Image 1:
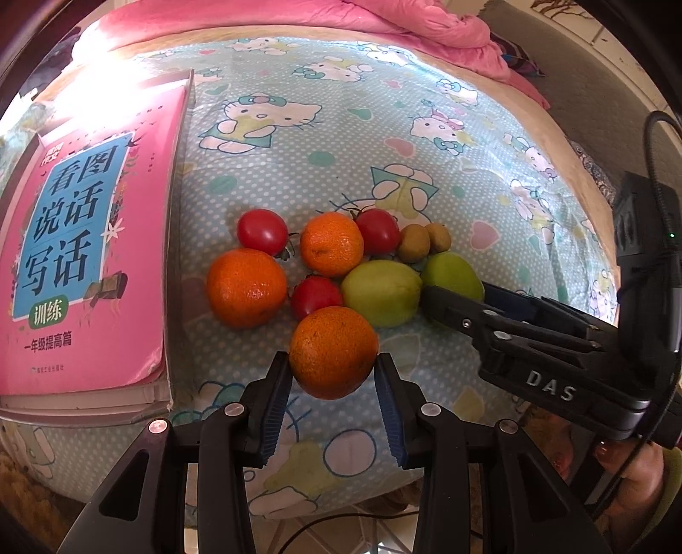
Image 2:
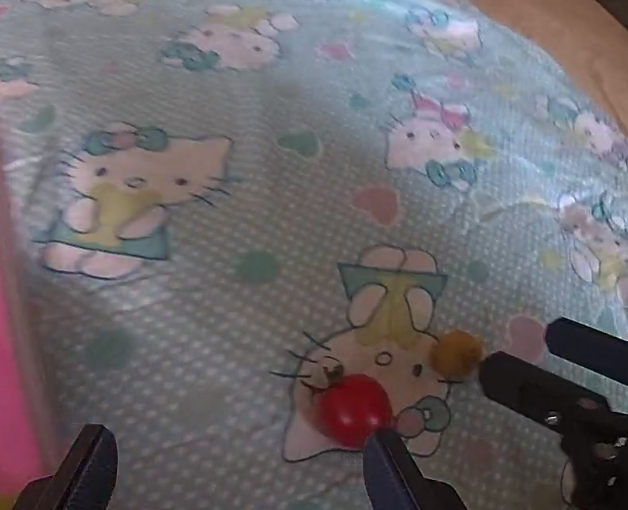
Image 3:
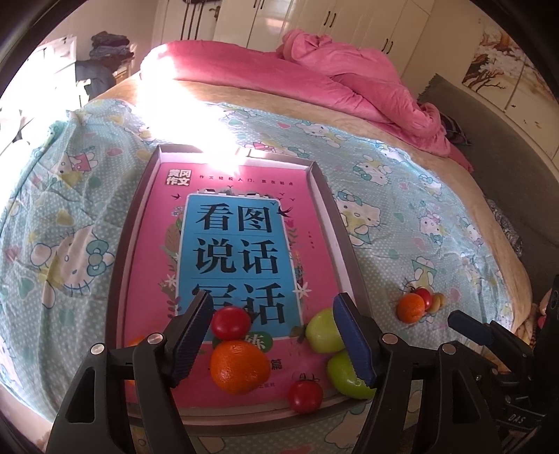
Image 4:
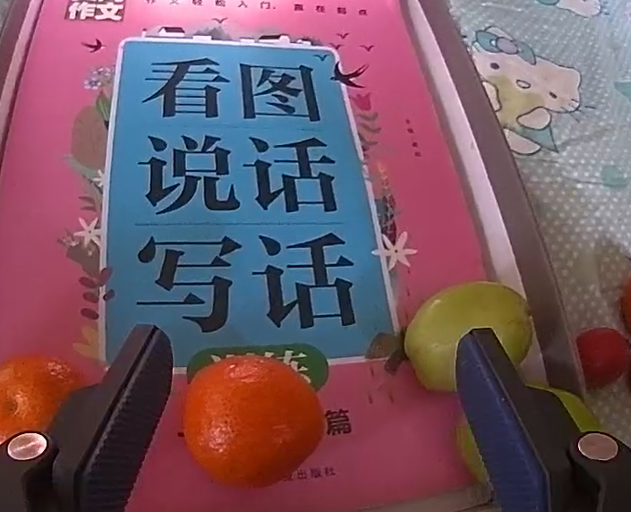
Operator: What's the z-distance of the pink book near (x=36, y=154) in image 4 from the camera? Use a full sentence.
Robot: The distance between the lens and the pink book near (x=36, y=154) in image 4 is 21.4 cm.
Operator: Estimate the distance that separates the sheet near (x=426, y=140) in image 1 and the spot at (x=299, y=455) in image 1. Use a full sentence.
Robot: The distance from the sheet near (x=426, y=140) in image 1 to the spot at (x=299, y=455) in image 1 is 31.3 cm.
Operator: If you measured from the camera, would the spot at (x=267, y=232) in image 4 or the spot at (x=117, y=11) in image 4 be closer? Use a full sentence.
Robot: Comparing how far the spot at (x=267, y=232) in image 4 and the spot at (x=117, y=11) in image 4 are from the camera, the nearer is the spot at (x=267, y=232) in image 4.
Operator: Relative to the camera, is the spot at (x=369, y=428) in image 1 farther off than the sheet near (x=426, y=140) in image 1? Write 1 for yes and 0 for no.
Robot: 0
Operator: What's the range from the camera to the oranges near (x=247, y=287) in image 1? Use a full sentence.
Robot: The estimated depth of the oranges near (x=247, y=287) in image 1 from the camera is 12.1 cm.
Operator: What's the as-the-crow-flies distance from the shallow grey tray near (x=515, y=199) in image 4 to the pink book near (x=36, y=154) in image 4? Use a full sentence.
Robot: The distance from the shallow grey tray near (x=515, y=199) in image 4 to the pink book near (x=36, y=154) in image 4 is 21.2 cm.
